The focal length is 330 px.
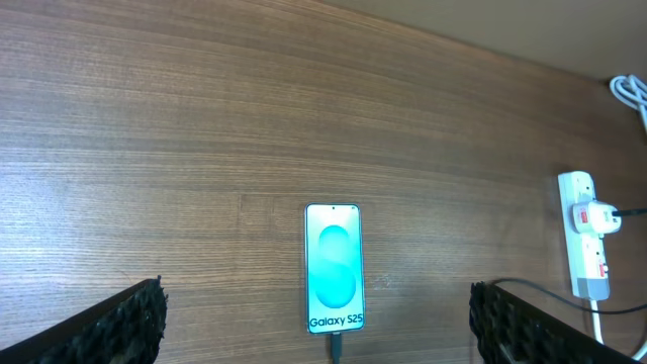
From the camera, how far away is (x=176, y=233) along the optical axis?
34.0 cm

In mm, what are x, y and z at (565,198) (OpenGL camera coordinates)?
(407, -26, -546)

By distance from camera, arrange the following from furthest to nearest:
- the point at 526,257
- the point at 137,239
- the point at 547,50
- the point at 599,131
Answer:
1. the point at 599,131
2. the point at 547,50
3. the point at 526,257
4. the point at 137,239

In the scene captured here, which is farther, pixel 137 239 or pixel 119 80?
pixel 119 80

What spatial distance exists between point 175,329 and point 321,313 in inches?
5.97

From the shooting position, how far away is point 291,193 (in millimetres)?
392

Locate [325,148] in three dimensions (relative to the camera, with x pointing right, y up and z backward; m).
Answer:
(0.001, 0.045, -0.419)

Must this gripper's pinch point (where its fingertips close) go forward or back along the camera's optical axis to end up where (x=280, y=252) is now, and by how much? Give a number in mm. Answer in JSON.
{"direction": "forward", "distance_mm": 278}

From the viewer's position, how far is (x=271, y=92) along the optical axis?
410mm

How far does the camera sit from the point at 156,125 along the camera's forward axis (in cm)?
35.5

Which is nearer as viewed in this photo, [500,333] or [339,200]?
[500,333]

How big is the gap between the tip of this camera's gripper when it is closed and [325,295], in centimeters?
29.3

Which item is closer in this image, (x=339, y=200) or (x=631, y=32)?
(x=339, y=200)

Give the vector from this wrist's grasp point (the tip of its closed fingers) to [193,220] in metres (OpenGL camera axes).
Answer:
(-0.138, -0.007, -0.253)

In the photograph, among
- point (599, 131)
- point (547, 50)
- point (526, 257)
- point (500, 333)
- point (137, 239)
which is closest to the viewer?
point (500, 333)

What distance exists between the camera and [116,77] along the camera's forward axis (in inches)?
13.82

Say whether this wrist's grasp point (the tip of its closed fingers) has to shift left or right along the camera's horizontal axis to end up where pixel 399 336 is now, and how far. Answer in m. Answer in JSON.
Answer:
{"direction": "right", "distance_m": 0.094}

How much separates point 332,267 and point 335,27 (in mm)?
329

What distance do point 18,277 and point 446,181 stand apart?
1.623 feet

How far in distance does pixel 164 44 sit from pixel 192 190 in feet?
0.571

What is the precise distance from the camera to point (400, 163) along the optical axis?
0.455 m

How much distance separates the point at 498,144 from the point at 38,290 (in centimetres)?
61.3

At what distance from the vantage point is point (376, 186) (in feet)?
1.426

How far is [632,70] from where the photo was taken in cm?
64.1

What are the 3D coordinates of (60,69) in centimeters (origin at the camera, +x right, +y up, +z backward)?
(-27.1, 11.7, -33.3)

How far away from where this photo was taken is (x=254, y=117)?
0.395 meters

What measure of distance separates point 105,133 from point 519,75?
643 mm
